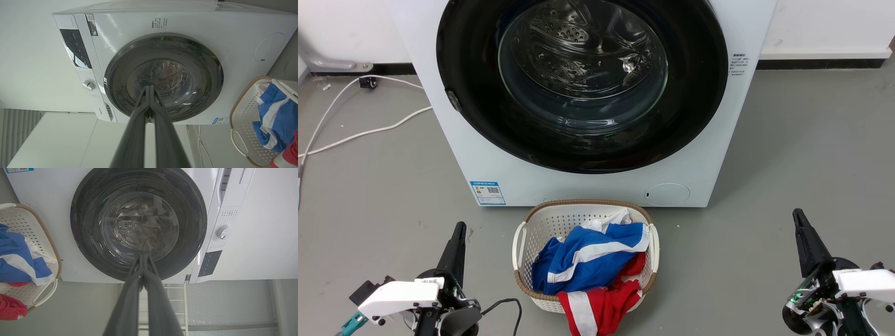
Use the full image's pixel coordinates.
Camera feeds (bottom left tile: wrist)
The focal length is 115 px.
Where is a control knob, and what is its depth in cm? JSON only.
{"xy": [223, 232], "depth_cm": 44.6}
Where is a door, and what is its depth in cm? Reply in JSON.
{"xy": [88, 238], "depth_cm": 44.0}
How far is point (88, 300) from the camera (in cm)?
95.5
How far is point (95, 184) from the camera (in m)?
0.341
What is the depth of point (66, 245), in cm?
50.0
